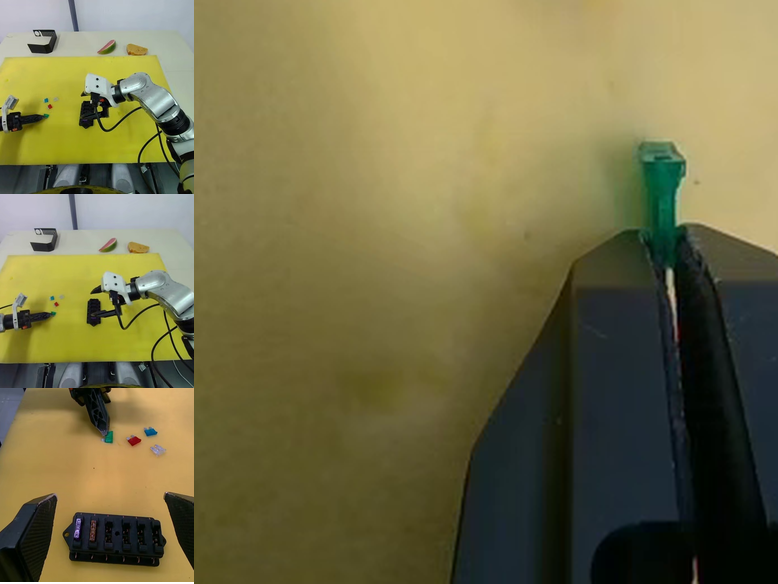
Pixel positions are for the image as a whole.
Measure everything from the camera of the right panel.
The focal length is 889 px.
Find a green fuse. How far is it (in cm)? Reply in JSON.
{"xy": [660, 194], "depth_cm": 10.4}
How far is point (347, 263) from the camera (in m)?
0.076
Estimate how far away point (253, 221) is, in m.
0.071
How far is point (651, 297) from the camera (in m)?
0.081
